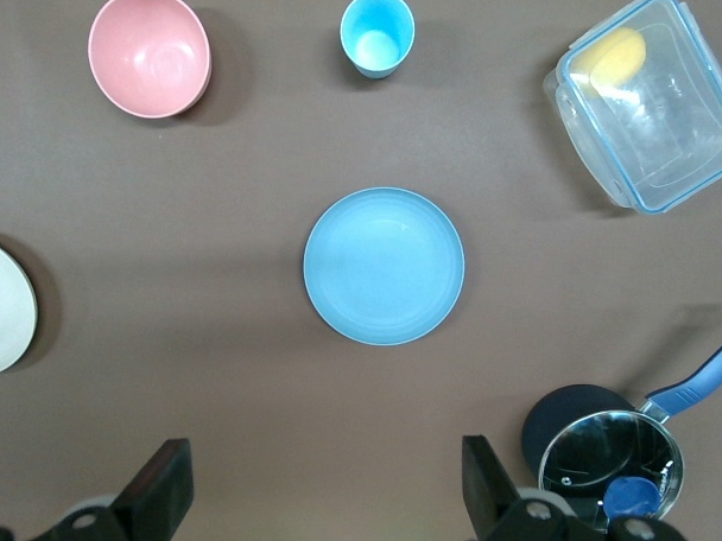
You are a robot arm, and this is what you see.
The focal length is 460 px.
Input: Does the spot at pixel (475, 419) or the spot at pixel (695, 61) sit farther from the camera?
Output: the spot at pixel (475, 419)
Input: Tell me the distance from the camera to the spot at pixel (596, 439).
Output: roughly 21.5 inches
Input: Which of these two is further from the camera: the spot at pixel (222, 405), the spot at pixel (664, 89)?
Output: the spot at pixel (222, 405)
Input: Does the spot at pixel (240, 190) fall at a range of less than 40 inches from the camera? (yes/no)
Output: yes
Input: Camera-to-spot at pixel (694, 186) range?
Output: roughly 19.5 inches
